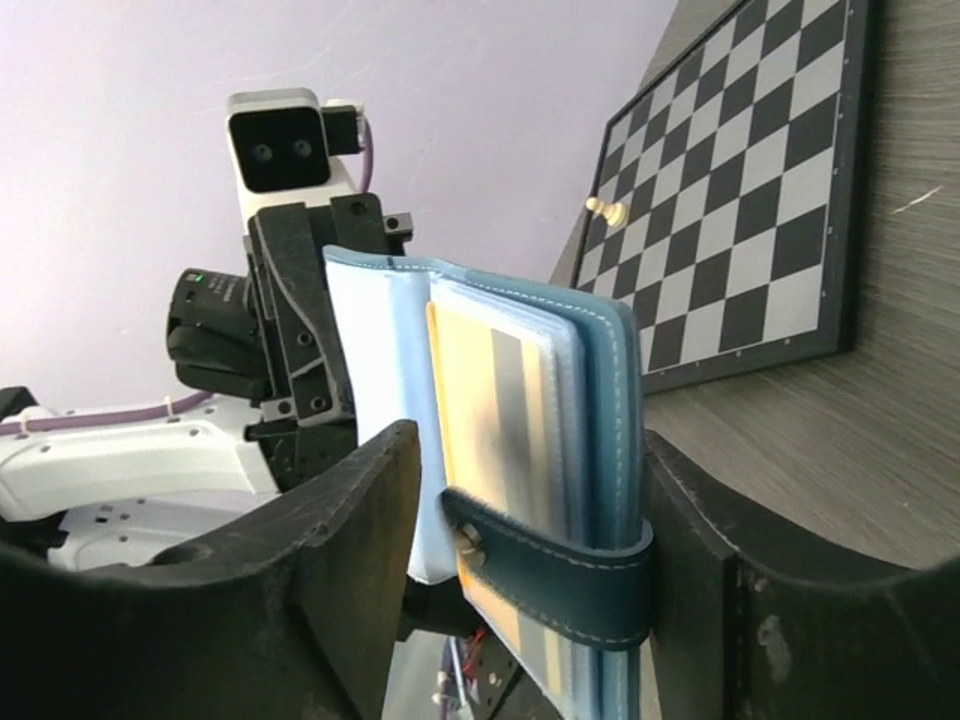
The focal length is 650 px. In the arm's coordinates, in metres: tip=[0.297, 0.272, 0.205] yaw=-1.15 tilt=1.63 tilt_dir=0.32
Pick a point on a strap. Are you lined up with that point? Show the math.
Strap: pixel (578, 588)
Where the gripper would land, going straight down: (522, 435)
Gap right in the image ≈ 0.014 m
Gap up in the image ≈ -0.042 m
Image right, in the arm's axes = (cos(yaw), sin(yaw)) = (cos(-1.15), sin(-1.15)) = (0.408, -0.913)
Image up, in the arm's axes = (-sin(yaw), cos(yaw)) = (0.913, 0.408)
Move = gap right × image right + gap up × image up = 0.014 × (0.408, -0.913) + (-0.042) × (0.913, 0.408) = (-0.033, -0.030) m
New position = tip + move = (0.297, 0.272) + (-0.033, -0.030) = (0.264, 0.242) m
Length of the move = √((-0.033)² + (-0.030)²) = 0.045 m
Lined up (within 0.02 m)? 0.045 ≥ 0.02, so no
